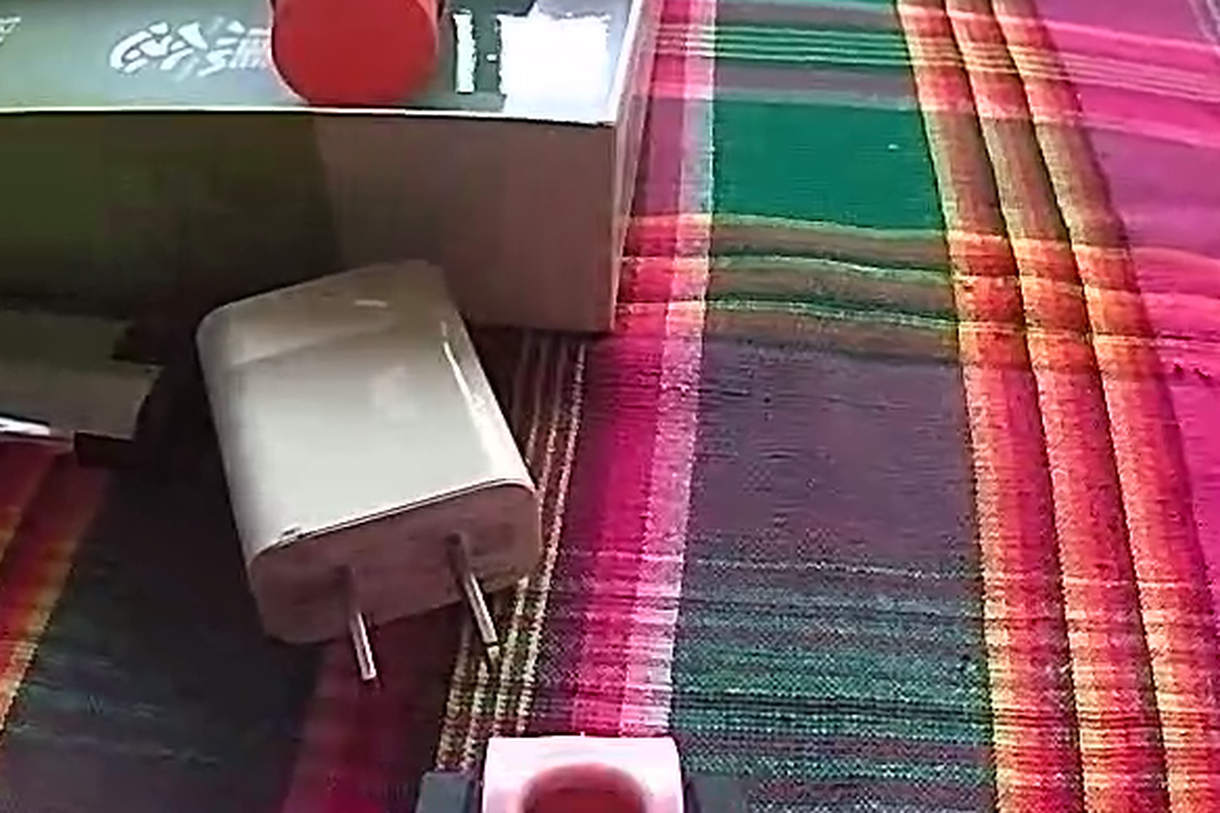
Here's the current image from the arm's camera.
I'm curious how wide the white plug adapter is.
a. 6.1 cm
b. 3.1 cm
b.
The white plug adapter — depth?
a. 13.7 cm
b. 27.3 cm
a.
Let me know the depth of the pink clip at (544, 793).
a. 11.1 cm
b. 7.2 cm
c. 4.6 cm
a.
